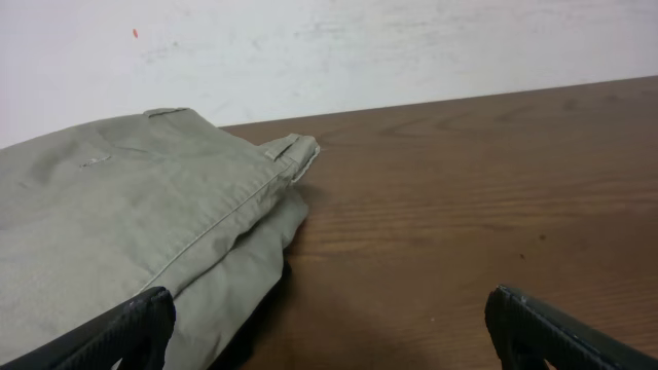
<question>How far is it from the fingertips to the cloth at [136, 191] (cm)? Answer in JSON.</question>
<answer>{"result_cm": 17.3}</answer>
